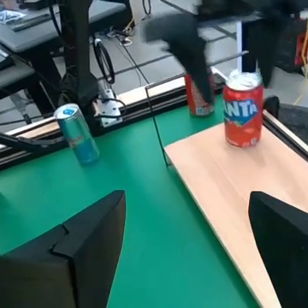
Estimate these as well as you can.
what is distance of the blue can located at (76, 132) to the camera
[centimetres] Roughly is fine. About 57 centimetres
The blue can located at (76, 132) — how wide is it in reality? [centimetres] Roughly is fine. About 5 centimetres
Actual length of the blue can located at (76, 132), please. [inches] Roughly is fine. About 6 inches
